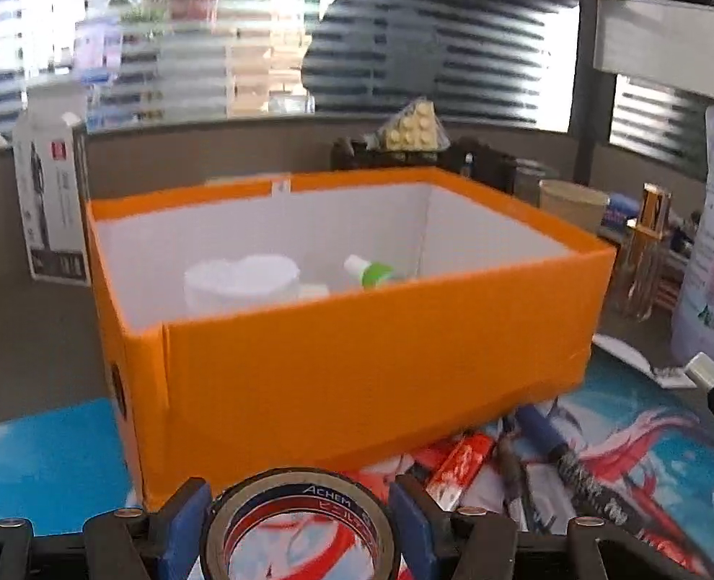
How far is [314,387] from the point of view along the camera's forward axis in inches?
8.86

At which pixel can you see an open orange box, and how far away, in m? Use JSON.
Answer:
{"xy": [376, 358], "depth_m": 0.236}

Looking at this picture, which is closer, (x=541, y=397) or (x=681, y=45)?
(x=541, y=397)

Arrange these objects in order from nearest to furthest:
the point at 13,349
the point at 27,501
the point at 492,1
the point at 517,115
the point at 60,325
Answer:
the point at 27,501 < the point at 13,349 < the point at 60,325 < the point at 492,1 < the point at 517,115

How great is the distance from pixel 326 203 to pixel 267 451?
23.6cm

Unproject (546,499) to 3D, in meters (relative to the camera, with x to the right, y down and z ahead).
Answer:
(0.102, 0.107, 0.257)

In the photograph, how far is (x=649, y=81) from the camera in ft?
2.04

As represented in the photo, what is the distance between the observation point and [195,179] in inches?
20.49

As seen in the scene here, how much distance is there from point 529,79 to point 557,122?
0.279 feet

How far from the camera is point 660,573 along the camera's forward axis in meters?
0.07

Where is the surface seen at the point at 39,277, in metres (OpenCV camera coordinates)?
(-0.302, -0.020, 0.453)

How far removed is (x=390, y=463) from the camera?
0.899 feet

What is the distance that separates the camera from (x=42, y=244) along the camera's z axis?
1.430 feet

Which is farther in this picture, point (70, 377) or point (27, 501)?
point (70, 377)

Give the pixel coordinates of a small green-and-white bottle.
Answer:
(376, 273)

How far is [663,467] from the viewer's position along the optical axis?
28.1cm

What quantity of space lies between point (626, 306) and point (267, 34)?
43.9cm

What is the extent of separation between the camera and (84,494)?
0.756ft

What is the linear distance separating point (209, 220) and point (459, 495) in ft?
0.82
